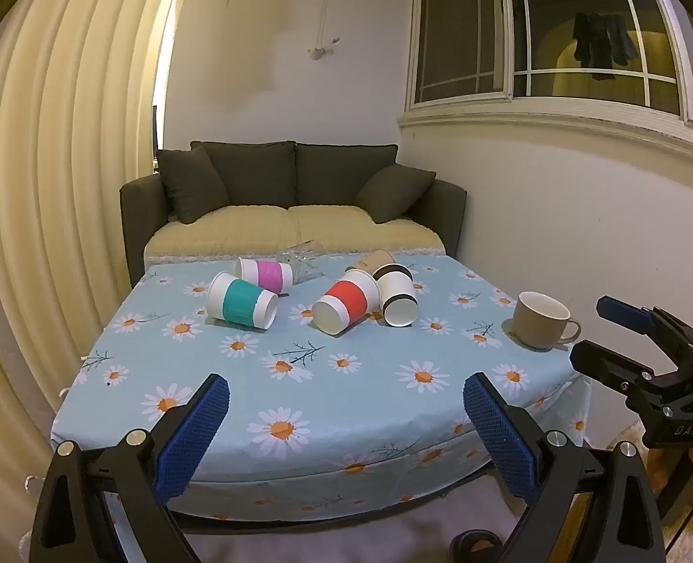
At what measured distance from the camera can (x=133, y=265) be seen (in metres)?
0.841

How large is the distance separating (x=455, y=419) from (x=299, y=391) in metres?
0.181

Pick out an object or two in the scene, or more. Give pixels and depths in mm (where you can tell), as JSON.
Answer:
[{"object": "dark sofa", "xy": [295, 200], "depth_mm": 1439}, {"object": "daisy tablecloth", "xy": [328, 405], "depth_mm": 292}, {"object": "beige mug", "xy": [543, 320], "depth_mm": 374}, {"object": "clear glass", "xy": [305, 260]}, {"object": "window", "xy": [537, 48]}]

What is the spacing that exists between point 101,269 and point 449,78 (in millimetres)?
1743

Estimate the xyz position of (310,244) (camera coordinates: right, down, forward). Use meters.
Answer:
(-0.071, -0.074, 0.581)

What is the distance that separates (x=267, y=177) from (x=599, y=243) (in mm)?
1363

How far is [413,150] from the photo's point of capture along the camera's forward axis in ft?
4.880

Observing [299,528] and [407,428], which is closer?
[407,428]

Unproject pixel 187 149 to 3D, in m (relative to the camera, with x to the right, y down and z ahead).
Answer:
(-0.862, -0.728, 1.318)

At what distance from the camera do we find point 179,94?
1.175 metres

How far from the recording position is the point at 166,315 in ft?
1.360

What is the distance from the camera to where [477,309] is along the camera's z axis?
0.519 m

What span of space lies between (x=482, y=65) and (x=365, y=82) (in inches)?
29.27

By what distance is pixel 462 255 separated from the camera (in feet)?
3.845

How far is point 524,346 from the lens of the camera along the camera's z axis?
0.410 metres

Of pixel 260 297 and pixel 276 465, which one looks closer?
pixel 276 465

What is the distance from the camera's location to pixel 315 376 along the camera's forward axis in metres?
0.334

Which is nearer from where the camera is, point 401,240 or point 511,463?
point 511,463
